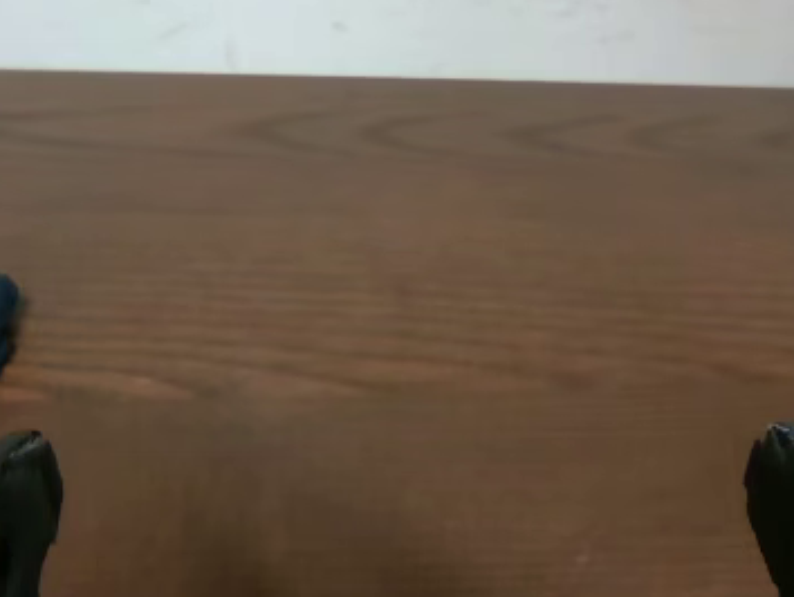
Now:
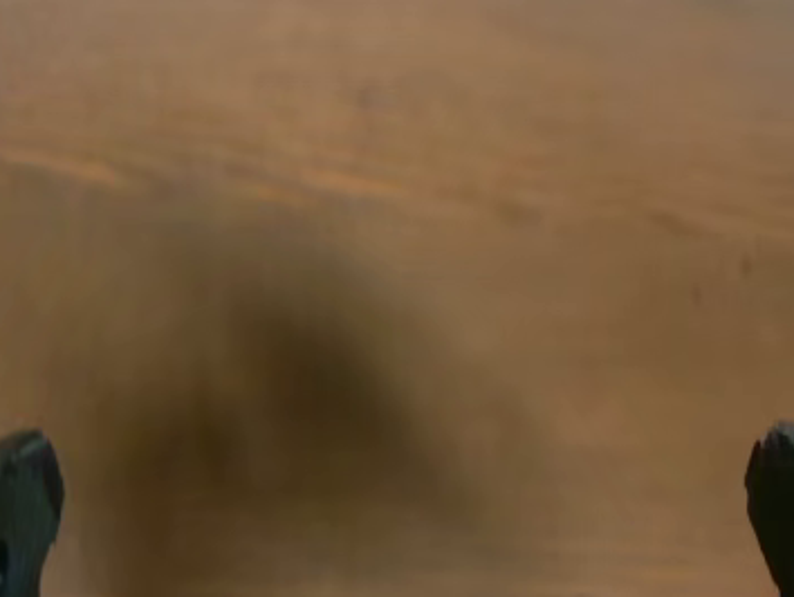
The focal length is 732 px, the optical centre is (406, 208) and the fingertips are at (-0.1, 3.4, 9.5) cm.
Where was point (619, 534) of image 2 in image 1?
out of view
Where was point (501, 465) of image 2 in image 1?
out of view
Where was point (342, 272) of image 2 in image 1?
[399, 455]
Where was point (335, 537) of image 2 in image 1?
out of view
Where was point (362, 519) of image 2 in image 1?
out of view
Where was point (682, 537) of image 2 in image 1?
out of view
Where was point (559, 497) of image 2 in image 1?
out of view
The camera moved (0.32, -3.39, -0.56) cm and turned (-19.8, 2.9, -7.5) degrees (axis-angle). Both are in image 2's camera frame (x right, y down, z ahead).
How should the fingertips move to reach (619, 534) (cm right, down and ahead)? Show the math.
Match in image 1: out of view, so can't triangulate
Depth by eye ~ 27.0 cm
Right of the camera = (x - centre x) * depth / focal length = (619 - 406) * 27.0 / 732 = 7.9 cm
Down from the camera = (y - centre y) * depth / focal length = (534 - 208) * 27.0 / 732 = 12.0 cm
From the fingertips = (right, down, depth) - fingertips = (7.9, 12.0, 27.0) - (-0.1, 3.4, 9.5) = (8.0, 8.6, 17.5) cm
Would closing now pinch that exact spot? no
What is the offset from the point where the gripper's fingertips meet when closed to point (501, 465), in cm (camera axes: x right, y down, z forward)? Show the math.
Match in image 1: out of view, so can't triangulate
Depth by eye ~ 27.6 cm
Right of the camera = (x - centre x) * depth / focal length = (501 - 406) * 27.6 / 732 = 3.6 cm
Down from the camera = (y - centre y) * depth / focal length = (465 - 208) * 27.6 / 732 = 9.7 cm
From the fingertips = (right, down, depth) - fingertips = (3.6, 9.7, 27.6) - (-0.1, 3.4, 9.5) = (3.7, 6.3, 18.1) cm
Would closing now pinch that exact spot? no
